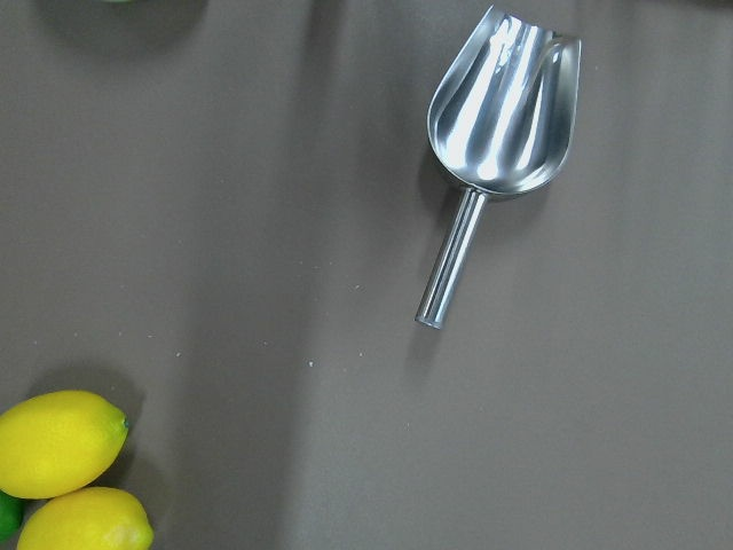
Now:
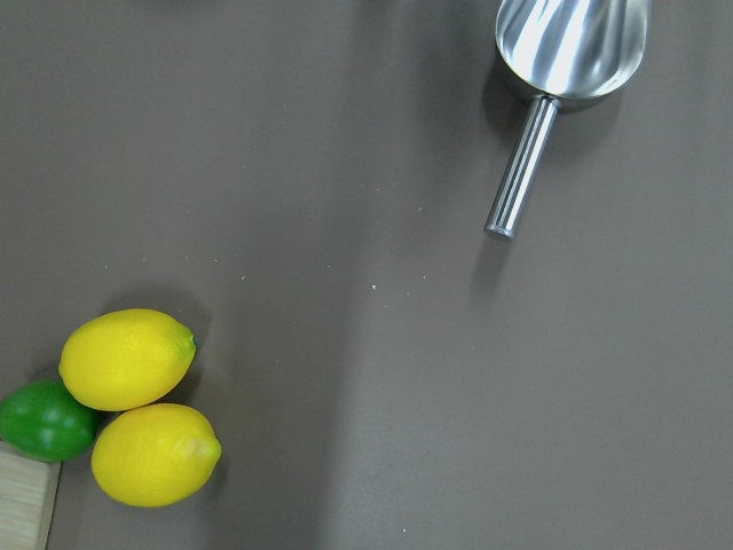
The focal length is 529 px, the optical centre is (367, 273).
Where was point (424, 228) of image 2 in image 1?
[361, 305]
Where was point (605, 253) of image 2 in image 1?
[535, 332]
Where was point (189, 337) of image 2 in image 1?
[120, 421]
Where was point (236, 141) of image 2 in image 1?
[172, 215]
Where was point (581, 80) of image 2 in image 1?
[510, 170]
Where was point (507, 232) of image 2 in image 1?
[436, 324]
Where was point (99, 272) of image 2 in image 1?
[28, 347]
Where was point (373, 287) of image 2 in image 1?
[311, 363]
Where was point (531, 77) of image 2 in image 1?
[463, 166]
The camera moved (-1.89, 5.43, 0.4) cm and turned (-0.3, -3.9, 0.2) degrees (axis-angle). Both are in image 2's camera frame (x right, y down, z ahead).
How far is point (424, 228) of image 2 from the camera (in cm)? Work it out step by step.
Same point in image 1: (361, 305)
Lens distortion: small
With the camera's turn undone = (361, 305) rotated by (0.3, 3.9, -0.2) degrees = (397, 302)
Disparity in y = 302 - 228 = 74 px
Pixels from centre = 302 - 273 = 29 px
Depth = (focal length * move down - pixels from centre * move ahead) / disparity = (529 * 5.43 - 29 * 0.4) / 74 = (2872.47 - 11.6) / 74 = 2860.87 / 74 = 38.7 cm
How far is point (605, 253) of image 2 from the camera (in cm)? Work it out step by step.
Same point in image 1: (535, 332)
Lens distortion: small
With the camera's turn undone = (535, 332) rotated by (0.3, 3.9, -0.2) degrees = (576, 330)
Disparity in y = 330 - 253 = 77 px
Pixels from centre = 330 - 273 = 57 px
Depth = (focal length * move down - pixels from centre * move ahead) / disparity = (529 * 5.43 - 57 * 0.4) / 77 = (2872.47 - 22.8) / 77 = 2849.67 / 77 = 37.0 cm
